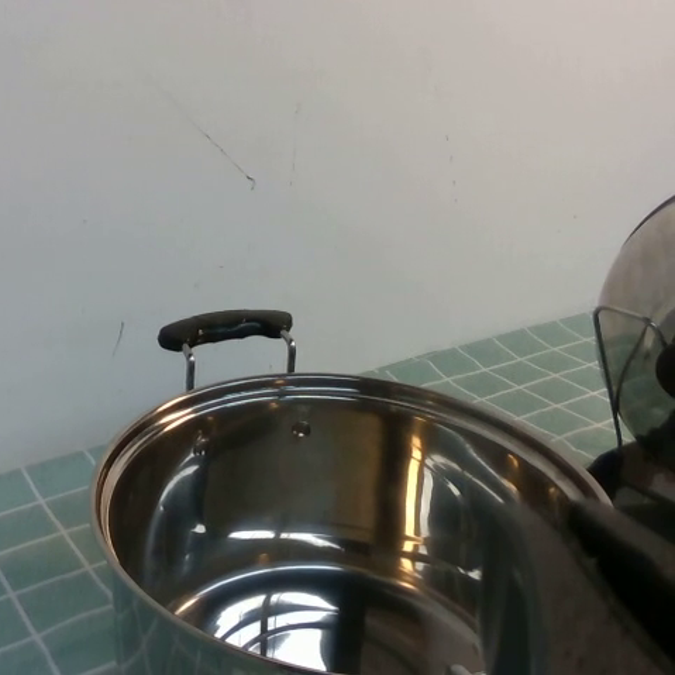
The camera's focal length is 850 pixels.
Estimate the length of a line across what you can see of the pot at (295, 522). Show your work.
Actual size ≈ 24.5 cm
Edges: (93, 493), (603, 493)
Size in the image = 603 - 93 = 510 px
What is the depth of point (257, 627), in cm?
49.7
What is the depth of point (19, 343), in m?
0.629
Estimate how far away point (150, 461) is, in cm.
45.7
